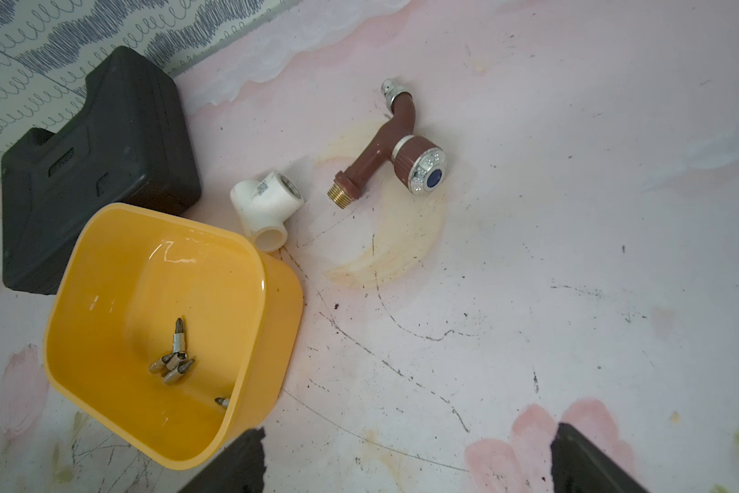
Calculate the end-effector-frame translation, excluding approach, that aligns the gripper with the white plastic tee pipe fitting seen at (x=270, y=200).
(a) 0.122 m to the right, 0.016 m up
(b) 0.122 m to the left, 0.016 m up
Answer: b
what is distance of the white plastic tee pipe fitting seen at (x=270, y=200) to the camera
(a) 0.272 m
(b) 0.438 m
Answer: a
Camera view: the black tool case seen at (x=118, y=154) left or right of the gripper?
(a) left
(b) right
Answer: a
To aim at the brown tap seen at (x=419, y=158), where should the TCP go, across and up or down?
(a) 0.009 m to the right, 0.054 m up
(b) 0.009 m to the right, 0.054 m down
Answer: a
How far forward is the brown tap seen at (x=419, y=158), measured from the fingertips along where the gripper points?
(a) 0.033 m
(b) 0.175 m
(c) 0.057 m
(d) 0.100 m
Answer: b
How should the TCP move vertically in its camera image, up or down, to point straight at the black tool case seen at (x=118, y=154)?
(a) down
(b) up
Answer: b
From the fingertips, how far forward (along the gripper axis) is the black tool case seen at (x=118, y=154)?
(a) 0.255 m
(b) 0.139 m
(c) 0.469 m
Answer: a
